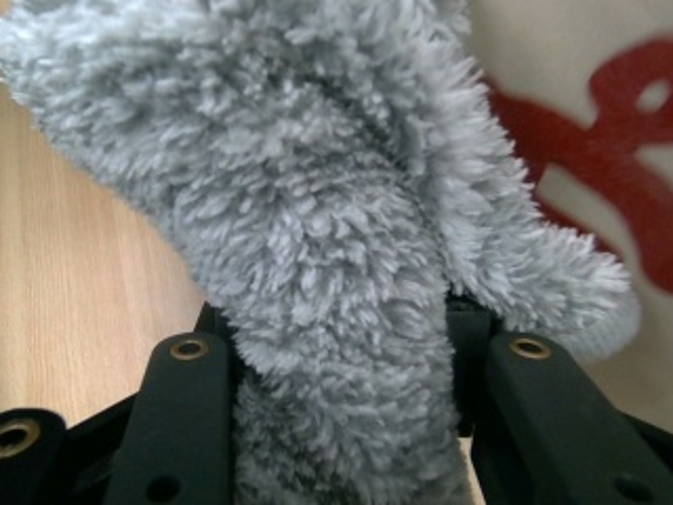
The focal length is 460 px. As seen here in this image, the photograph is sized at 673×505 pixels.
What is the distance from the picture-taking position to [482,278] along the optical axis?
8.2 centimetres

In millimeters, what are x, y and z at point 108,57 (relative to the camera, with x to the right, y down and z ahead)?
(-31, -27, 59)

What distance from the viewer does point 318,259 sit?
0.225 feet

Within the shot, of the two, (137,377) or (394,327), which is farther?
(137,377)

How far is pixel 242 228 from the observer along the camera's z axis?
0.222ft

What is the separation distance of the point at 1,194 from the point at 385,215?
25.5cm

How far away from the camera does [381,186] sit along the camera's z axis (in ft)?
0.233

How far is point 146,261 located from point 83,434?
155 mm

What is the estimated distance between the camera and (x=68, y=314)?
203 millimetres

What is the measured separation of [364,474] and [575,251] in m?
0.055

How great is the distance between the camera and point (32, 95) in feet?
0.205

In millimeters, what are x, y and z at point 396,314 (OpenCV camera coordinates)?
(9, 9, 71)

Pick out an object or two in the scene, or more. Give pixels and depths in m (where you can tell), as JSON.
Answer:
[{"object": "grey cloth", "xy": [324, 211], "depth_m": 0.068}, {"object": "board", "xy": [650, 190]}]

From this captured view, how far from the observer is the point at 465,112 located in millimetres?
73

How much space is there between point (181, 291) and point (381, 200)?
0.490 feet

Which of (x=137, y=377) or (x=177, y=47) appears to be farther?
(x=137, y=377)

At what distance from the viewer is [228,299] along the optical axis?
72mm

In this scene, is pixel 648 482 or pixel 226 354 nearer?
pixel 648 482
